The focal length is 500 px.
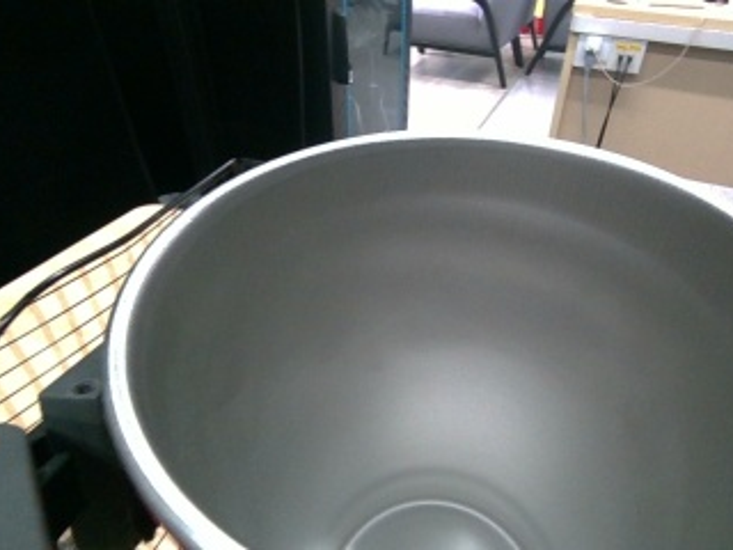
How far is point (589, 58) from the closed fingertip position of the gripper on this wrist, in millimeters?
1428

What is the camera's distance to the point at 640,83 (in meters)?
1.262

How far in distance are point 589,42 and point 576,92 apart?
13.5 cm

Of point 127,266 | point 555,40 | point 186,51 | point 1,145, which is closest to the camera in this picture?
point 127,266

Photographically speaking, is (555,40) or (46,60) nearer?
(46,60)

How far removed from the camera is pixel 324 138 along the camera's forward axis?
4.633ft

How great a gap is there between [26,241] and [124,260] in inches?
34.00

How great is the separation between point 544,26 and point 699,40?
8.091 feet

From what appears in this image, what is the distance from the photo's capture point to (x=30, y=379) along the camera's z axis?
40.3 centimetres

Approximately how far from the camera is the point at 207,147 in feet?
4.848

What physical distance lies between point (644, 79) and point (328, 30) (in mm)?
836

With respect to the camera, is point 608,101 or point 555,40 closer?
point 608,101

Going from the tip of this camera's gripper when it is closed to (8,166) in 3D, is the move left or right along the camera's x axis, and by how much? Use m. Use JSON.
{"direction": "left", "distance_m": 0.785}

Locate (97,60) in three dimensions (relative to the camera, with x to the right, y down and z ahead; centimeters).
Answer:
(-64.3, -51.5, 124.0)

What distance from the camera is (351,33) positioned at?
1498mm

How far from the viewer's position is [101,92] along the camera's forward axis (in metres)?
1.272

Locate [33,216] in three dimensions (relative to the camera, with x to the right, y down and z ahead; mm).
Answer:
(-765, -135, 1203)

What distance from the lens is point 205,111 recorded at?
1.428 m

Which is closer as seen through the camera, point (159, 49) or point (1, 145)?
point (1, 145)

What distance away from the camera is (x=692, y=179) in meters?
1.340

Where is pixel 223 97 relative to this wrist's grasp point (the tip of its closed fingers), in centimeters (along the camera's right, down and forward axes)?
(-41.3, -50.2, 130.8)

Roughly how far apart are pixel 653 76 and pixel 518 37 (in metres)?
2.389

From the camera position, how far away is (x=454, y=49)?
3.178 meters

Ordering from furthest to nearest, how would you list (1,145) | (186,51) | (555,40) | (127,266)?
(555,40), (186,51), (1,145), (127,266)

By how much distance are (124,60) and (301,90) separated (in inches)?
17.53

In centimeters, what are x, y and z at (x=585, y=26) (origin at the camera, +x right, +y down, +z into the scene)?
(56.8, -64.5, 124.4)
